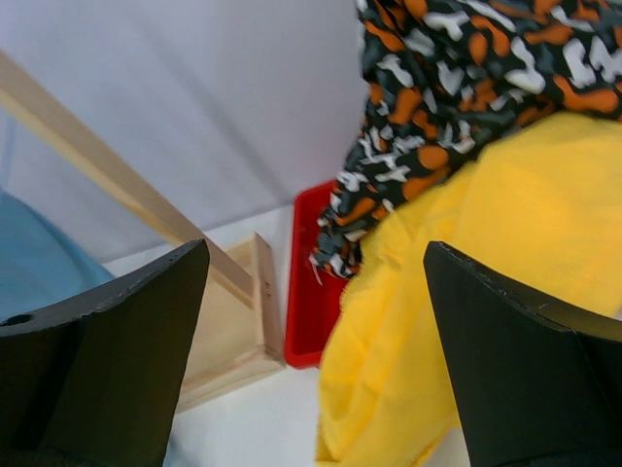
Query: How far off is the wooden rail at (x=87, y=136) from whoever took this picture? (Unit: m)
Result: 0.389 m.
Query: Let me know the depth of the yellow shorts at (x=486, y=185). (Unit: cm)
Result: About 31.2 cm.
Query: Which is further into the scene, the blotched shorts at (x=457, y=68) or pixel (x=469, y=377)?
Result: The blotched shorts at (x=457, y=68) sits farther back.
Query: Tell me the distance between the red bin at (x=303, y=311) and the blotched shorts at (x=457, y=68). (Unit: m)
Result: Estimated: 0.342 m.
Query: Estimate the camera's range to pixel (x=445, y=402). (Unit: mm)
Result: Somewhere near 245 mm.
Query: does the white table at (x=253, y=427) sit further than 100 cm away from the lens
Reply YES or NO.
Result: NO
